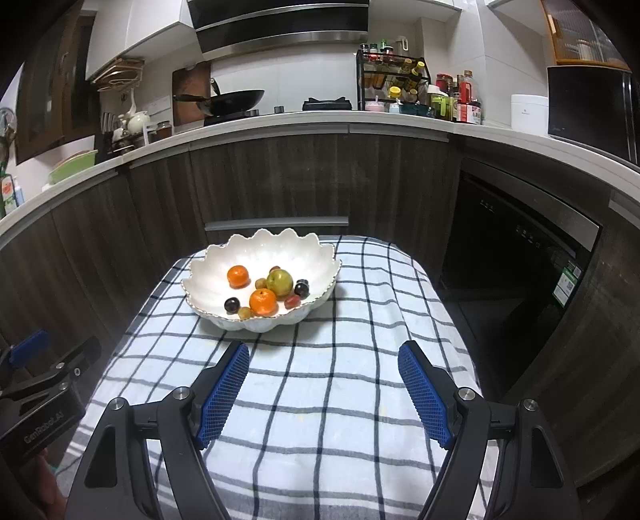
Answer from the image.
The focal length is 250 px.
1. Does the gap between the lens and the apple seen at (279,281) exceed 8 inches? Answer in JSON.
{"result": true}
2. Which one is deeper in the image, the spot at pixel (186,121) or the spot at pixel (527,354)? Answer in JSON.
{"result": "spot at pixel (186,121)"}
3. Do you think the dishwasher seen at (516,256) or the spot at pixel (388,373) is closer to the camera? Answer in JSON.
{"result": "spot at pixel (388,373)"}
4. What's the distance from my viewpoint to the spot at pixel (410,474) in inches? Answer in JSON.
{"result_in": 6.9}
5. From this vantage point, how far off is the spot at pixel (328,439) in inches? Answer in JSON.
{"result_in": 9.1}
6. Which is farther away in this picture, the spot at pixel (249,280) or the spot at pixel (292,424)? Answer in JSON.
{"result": "spot at pixel (249,280)"}
